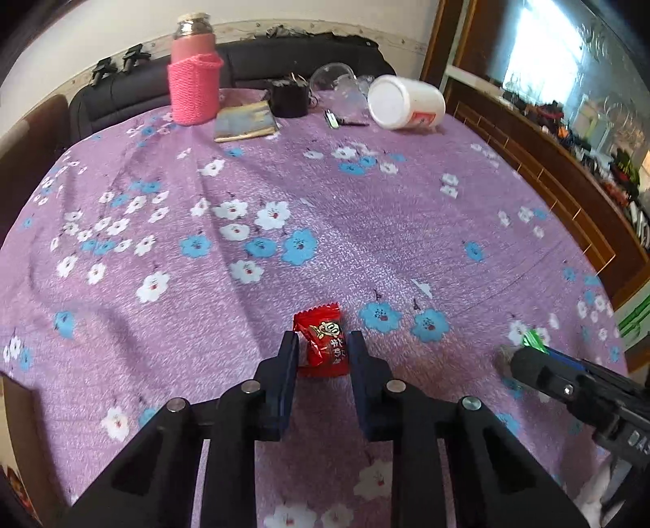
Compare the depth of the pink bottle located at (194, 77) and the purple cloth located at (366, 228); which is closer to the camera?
purple cloth
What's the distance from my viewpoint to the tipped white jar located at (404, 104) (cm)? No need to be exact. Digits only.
27
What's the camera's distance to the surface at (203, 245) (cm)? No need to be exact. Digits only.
16
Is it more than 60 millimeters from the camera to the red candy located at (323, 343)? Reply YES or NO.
YES.
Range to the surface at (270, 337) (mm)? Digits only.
135
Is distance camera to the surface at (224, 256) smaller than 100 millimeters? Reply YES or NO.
NO.
